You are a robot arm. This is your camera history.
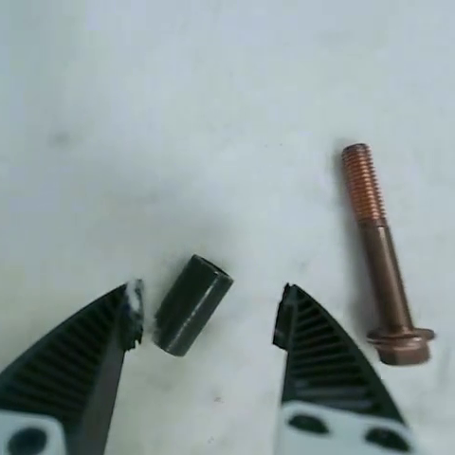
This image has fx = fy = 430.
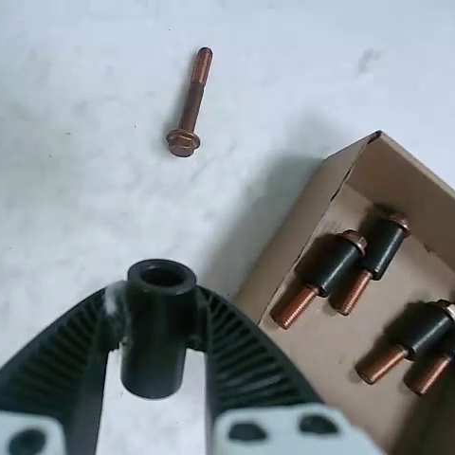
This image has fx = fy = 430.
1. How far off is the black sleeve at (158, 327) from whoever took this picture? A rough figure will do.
5 in
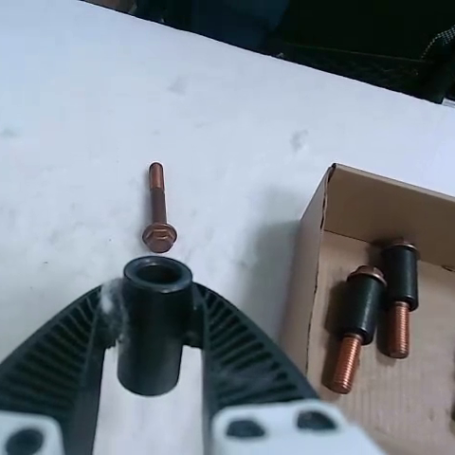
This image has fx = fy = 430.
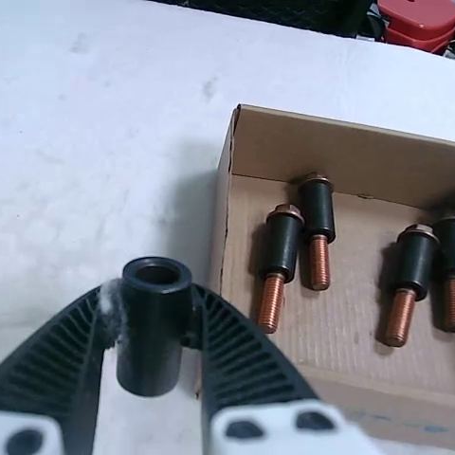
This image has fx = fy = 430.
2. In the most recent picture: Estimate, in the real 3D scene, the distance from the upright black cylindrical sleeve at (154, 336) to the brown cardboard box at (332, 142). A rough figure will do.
7 in
